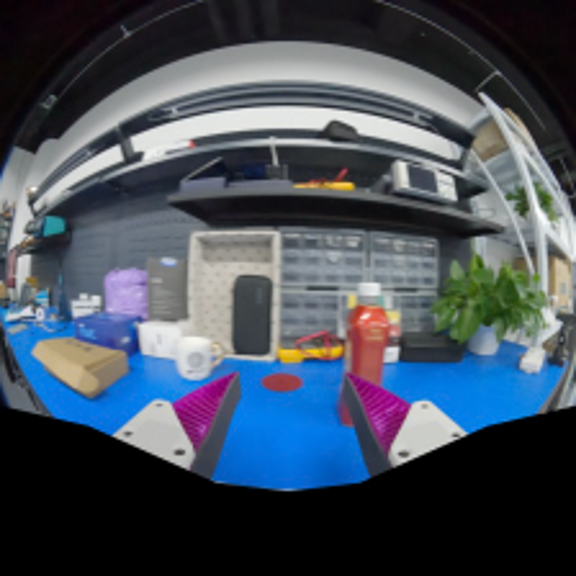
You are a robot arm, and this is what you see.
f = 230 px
Is the dark panel located at (237,291)'s width under 50 mm?
=> Nope
Of the white cap located at (369,289) and the dark panel located at (237,291), which sits deeper in the scene?
=> The dark panel
Where along the depth axis is the small red disc located at (281,381), counting from the camera? No need to be exact.
=> 469 mm
What's farther from the viewpoint: the blue counter located at (297,425) or the pale purple container located at (124,291)?
=> The pale purple container
How long is the dark panel located at (237,291) in reality? No need to be exact.
=> 216 mm
between the dark shelf located at (335,199) and the smaller white cup located at (194,358) which is further from camera
=> The dark shelf
